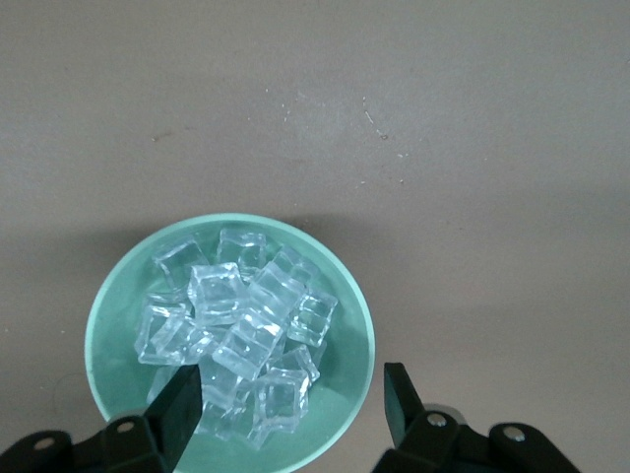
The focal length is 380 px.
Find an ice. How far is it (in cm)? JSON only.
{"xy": [243, 248], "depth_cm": 18.8}
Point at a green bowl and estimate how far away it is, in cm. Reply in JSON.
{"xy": [119, 379], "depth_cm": 18.3}
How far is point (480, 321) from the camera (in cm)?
24.4
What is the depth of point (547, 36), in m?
0.22
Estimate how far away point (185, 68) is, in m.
0.21
